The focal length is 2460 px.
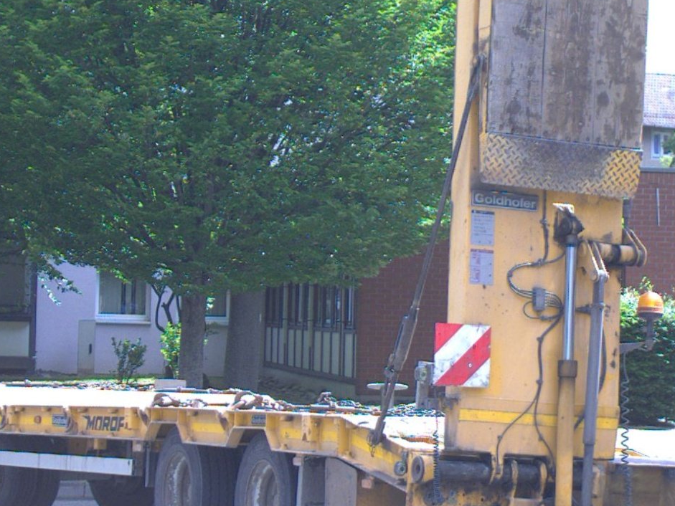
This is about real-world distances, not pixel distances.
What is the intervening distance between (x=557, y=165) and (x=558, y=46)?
533mm

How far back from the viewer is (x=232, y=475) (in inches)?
550

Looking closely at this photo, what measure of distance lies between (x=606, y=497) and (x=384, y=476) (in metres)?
1.12

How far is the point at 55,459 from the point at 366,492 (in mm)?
5373

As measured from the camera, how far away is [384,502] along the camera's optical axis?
11745mm

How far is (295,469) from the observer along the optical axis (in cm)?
1302

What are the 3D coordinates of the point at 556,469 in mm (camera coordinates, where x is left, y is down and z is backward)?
(-1006, 992, -11379)

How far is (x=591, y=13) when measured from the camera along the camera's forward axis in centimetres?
1127

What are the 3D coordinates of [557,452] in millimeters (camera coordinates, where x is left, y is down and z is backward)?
(-1002, 907, -11266)

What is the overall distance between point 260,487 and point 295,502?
0.71m

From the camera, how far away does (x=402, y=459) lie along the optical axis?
1150 cm

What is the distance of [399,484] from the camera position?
37.4 ft

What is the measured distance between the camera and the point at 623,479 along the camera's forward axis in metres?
11.5

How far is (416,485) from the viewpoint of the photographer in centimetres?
1137

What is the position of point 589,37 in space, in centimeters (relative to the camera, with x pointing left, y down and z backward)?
(-115, -98, -1129)

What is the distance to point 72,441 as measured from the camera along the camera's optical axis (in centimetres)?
1646
